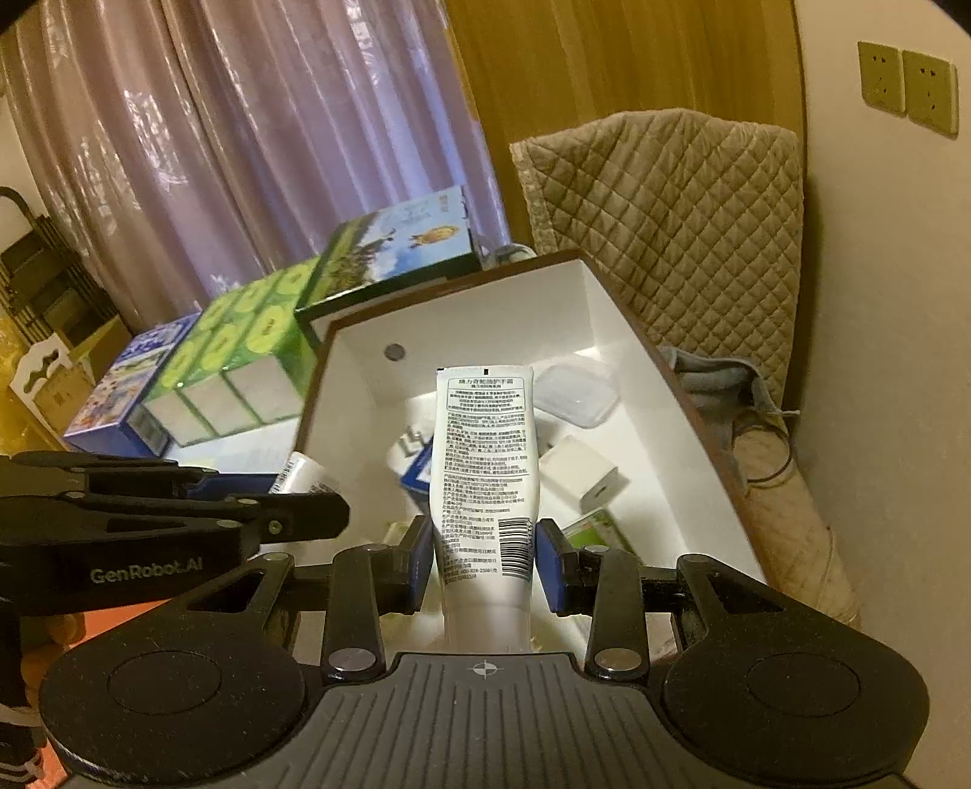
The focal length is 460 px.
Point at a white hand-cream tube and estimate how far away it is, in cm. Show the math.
Pixel: (483, 462)
Opposite edges: (430, 509), (538, 509)
Size in pixels = 538 - 430 = 108 px
Actual size ≈ 3.6 cm
Depth = focal length × actual size / size in pixels = 460 × 3.6 / 108 = 15.3 cm
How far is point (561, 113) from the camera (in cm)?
49.5
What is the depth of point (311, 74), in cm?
101.3
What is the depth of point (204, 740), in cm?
3.6
